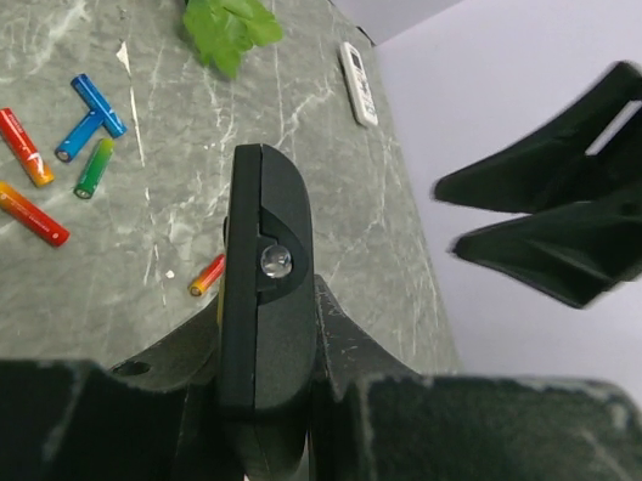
Q1. Is the spot at pixel (195, 117) nearer the camera than the spot at pixel (378, 318) is? True or false?
A1. True.

Q2. How far off is the spot at pixel (545, 150) from whoever took this picture? Round it.
A2. 0.27 metres.

Q3. If I'm looking through this camera, how far away is the spot at pixel (446, 120)? Round it.
A3. 0.87 metres.

Q4. If you measured straight from the spot at pixel (196, 317) to the spot at pixel (545, 150) with a ruler, what would you get? Round it.
A4. 0.24 metres.

Q5. need distance the spot at pixel (446, 120) to the spot at pixel (428, 115)
Round it.
A5. 0.04 metres.

Q6. How far into the scene is the spot at pixel (221, 18), counting from the camera? Round it.
A6. 0.41 metres.

Q7. Find the distance between the spot at pixel (195, 117) and the spot at pixel (221, 18). Round it.
A7. 0.10 metres.

Q8. If I'm looking through this camera, how far away is the spot at pixel (428, 115)? Round it.
A8. 0.89 metres.

